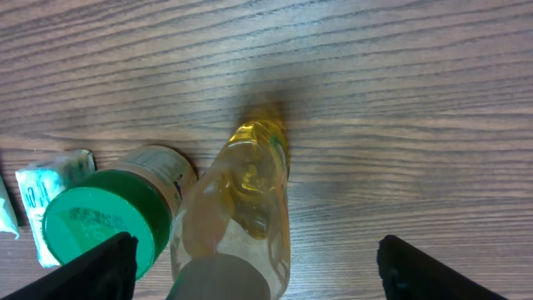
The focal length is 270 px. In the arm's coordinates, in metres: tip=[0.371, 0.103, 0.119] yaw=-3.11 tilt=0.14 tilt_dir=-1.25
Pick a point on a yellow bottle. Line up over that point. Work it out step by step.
Yellow bottle: at (241, 200)
Going straight down, the gripper lands at: (263, 247)
Offset right in the image ≈ -0.009 m
Offset up in the image ≈ 0.013 m
Image right, in the arm's axes = (cos(yaw), sin(yaw)) = (cos(-3.11), sin(-3.11)) = (-1.000, -0.032)
Image up, in the arm's axes = (-sin(yaw), cos(yaw)) = (0.032, -1.000)
Move = offset right * image right + offset up * image up = -0.009 * (-1.000, -0.032) + 0.013 * (0.032, -1.000) = (0.009, -0.013) m
Goal = tip + move = (0.371, 0.103) + (0.009, -0.013) = (0.380, 0.090) m
Distance to move = sqrt(0.009^2 + (-0.013)^2) = 0.016 m
Lined up before moving (within 0.02 m)? 0.016 < 0.02, so yes
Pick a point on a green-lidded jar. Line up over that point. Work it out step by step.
Green-lidded jar: at (99, 225)
Going straight down, the gripper lands at: (263, 247)
Offset right in the image ≈ -0.093 m
Offset up in the image ≈ -0.023 m, ignoring height (the point only appears above the landing spot because of the viewpoint)
Image right, in the arm's axes = (cos(yaw), sin(yaw)) = (cos(-3.11), sin(-3.11)) = (-1.000, -0.032)
Image up, in the arm's axes = (-sin(yaw), cos(yaw)) = (0.032, -1.000)
Move = offset right * image right + offset up * image up = -0.093 * (-1.000, -0.032) + (-0.023) * (0.032, -1.000) = (0.092, 0.026) m
Goal = tip + move = (0.371, 0.103) + (0.092, 0.026) = (0.463, 0.129) m
Distance to move = sqrt(0.092^2 + 0.026^2) = 0.096 m
Lined up before moving (within 0.02 m)? 0.096 >= 0.02, so no
